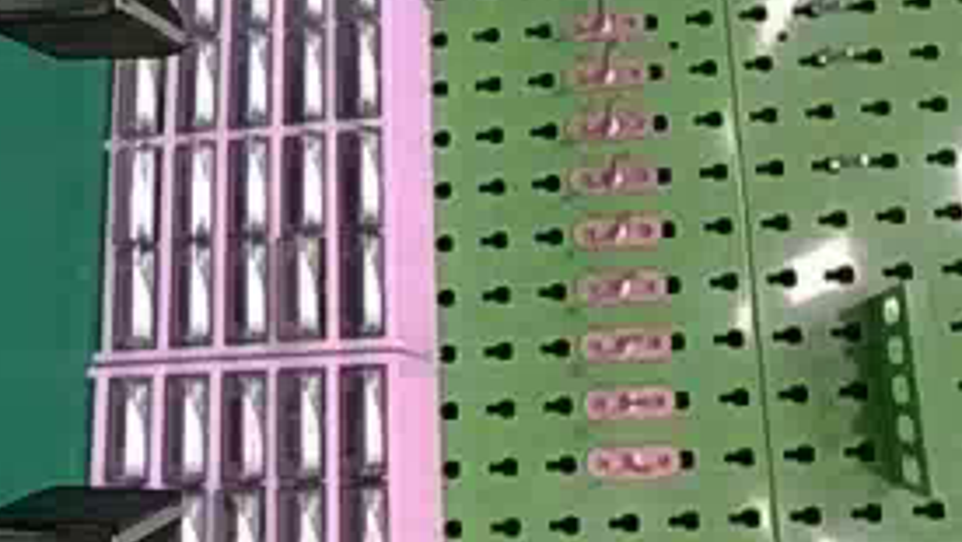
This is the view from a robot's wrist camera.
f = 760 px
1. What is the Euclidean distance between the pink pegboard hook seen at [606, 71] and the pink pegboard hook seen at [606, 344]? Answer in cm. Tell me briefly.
Around 25.2 cm, point to point.
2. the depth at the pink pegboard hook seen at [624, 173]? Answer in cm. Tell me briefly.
Estimated at 68.1 cm.
